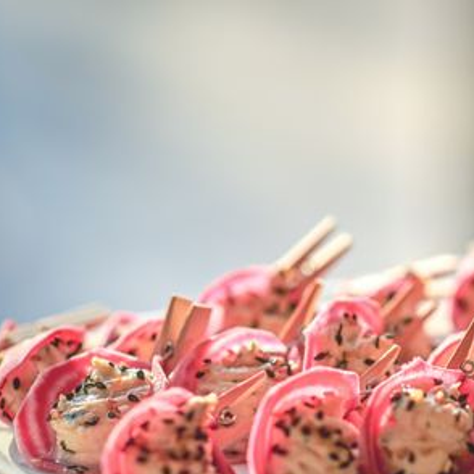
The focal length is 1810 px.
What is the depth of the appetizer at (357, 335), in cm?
68.9
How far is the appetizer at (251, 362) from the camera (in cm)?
66.8
